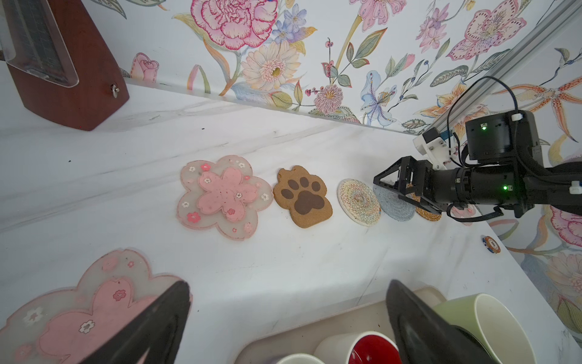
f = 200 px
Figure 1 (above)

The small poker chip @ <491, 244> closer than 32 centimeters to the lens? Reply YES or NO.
NO.
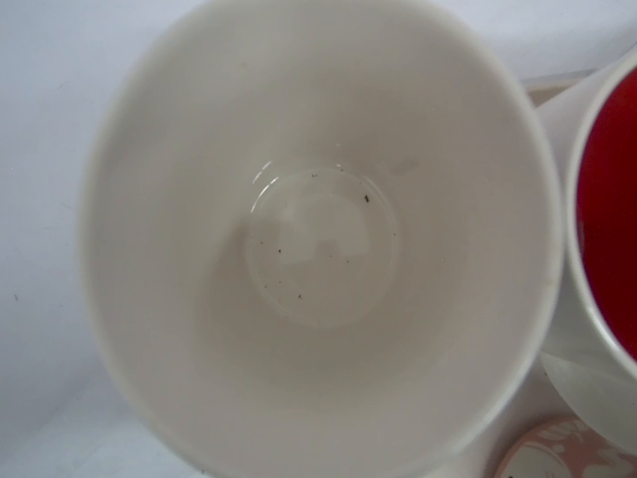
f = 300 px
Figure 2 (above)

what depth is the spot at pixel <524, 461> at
13.1 centimeters.
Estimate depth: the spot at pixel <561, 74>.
15.9 centimeters.
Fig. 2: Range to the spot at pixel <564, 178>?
6.6 centimeters.
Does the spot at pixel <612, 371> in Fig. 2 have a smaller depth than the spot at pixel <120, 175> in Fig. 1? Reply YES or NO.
YES.
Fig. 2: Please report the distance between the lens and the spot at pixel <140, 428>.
13.5 centimeters.
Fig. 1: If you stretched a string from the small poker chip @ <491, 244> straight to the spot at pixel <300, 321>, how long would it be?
54.9 centimeters.
